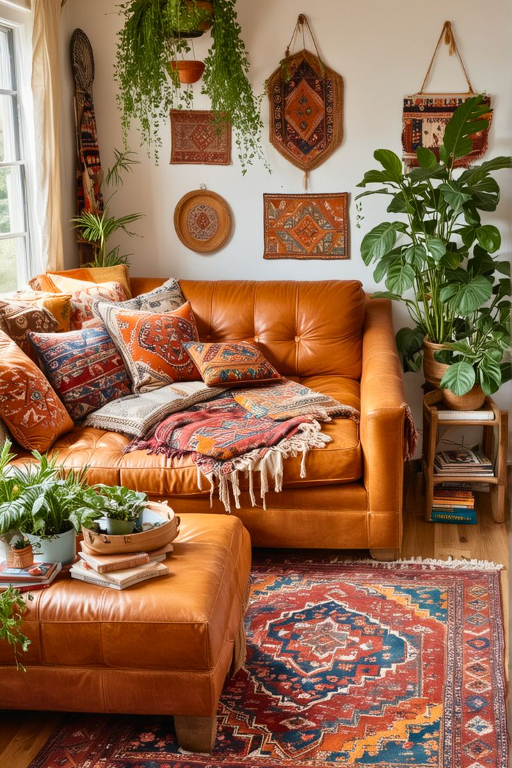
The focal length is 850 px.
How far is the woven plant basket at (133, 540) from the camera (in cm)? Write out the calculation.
Edges: (88, 551), (178, 516)
Real size ≈ 25.5 cm
Size in pixels = √((178 - 88)² + (551 - 516)²) = 97 px
Depth = focal length × real size / size in pixels = 850 × 25.5 / 97 = 223.5 cm
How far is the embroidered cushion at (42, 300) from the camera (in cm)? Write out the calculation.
Edges: (8, 298), (71, 306)
Real size ≈ 26.5 cm
Size in pixels = √((71 - 8)² + (306 - 298)²) = 64 px
Depth = focal length × real size / size in pixels = 850 × 26.5 / 64 = 352.0 cm
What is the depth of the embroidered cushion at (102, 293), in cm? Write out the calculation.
Edges: (70, 298), (127, 298)
Real size ≈ 24.6 cm
Size in pixels = 127 - 70 = 57 px
Depth = focal length × real size / size in pixels = 850 × 24.6 / 57 = 366.8 cm
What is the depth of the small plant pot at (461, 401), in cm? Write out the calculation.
Edges: (443, 401), (485, 396)
Real size ≈ 18.0 cm
Size in pixels = √((485 - 443)² + (401 - 396)²) = 42 px
Depth = focal length × real size / size in pixels = 850 × 18.0 / 42 = 364.3 cm
